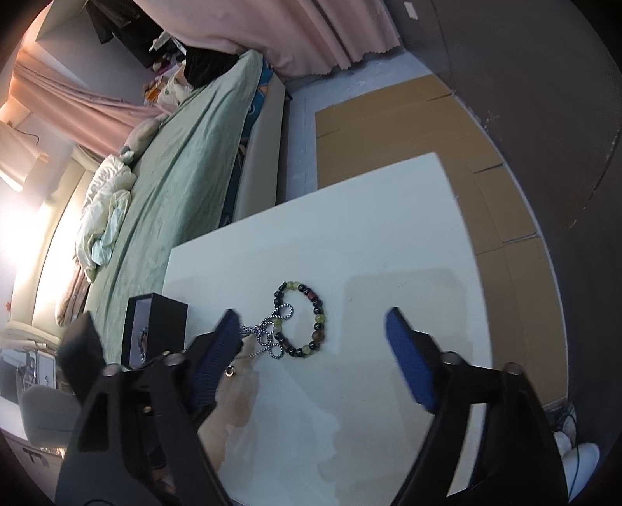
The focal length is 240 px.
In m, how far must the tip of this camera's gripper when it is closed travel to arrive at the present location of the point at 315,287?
0.091

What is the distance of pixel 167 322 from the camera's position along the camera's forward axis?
0.271 metres

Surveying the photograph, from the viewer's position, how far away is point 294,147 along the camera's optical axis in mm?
1108

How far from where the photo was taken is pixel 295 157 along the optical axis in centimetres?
106.8

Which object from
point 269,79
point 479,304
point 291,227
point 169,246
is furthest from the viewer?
point 269,79

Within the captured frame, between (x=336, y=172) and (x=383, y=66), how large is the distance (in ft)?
2.835

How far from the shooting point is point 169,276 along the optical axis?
1.212 feet

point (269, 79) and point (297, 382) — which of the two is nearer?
point (297, 382)

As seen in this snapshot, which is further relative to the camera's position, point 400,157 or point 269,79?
point 269,79

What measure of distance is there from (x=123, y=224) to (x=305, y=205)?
3.209ft

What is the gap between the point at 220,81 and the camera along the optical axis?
888mm

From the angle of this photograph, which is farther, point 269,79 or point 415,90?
point 269,79

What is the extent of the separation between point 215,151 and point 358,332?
2.039 feet

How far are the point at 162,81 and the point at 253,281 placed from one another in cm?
193.8

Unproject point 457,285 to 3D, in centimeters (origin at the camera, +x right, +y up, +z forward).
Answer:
(10.8, -2.7, 15.4)

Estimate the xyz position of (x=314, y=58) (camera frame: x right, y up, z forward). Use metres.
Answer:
(0.017, 1.176, 1.133)

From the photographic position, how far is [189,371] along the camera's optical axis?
0.229 feet

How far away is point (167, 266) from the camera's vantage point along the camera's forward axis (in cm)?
38.5

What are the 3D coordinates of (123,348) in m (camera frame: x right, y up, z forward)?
(-0.300, -0.157, 0.266)

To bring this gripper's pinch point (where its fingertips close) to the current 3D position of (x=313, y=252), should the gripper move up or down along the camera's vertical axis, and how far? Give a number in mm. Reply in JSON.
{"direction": "up", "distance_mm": 34}

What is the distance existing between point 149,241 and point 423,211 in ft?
1.947

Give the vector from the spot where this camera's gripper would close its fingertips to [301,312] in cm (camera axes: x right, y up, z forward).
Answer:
(-1.1, -2.2, 8.8)

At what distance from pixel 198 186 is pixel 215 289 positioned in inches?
13.44

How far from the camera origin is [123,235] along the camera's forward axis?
71.9 cm

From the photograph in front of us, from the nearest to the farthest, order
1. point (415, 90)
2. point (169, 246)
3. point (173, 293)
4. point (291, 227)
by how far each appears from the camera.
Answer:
point (291, 227) < point (173, 293) < point (169, 246) < point (415, 90)

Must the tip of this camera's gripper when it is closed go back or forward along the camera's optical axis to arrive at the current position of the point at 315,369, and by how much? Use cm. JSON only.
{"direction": "forward", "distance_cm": 5.8}

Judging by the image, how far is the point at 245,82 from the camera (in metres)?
0.826
